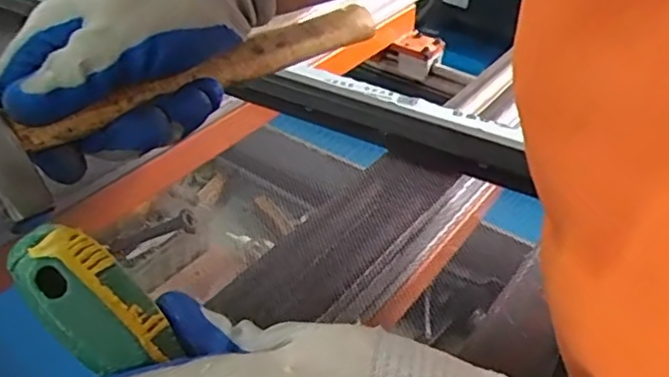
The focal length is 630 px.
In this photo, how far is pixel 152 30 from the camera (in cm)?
27.0

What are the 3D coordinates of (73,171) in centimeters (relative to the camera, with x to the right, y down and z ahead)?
(-12.5, -0.8, 29.8)

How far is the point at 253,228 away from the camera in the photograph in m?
1.006

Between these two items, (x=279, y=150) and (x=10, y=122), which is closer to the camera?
(x=10, y=122)

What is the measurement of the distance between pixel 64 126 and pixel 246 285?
0.146 meters

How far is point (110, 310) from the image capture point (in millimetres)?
203

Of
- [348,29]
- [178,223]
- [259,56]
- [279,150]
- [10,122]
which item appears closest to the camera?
[10,122]

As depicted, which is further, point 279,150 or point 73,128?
point 279,150

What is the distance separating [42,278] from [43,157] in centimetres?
10.3

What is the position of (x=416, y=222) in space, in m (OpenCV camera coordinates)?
(0.057, 0.024, 0.444)

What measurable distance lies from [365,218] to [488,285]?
1.725 feet

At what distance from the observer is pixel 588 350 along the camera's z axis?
0.217 meters

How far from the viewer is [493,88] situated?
0.565 m

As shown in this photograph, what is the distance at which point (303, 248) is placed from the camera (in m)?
0.408

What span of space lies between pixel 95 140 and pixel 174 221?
65.5 centimetres

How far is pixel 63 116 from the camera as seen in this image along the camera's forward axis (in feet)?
0.908

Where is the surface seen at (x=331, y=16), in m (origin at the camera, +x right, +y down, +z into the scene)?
(-0.002, -0.110, 0.406)

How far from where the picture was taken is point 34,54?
276 mm

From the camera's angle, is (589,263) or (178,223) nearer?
(589,263)

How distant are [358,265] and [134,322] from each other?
0.212 m

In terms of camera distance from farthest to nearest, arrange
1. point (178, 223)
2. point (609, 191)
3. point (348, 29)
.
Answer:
point (178, 223)
point (348, 29)
point (609, 191)

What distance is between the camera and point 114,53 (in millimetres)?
266

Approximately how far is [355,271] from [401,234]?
0.169 feet
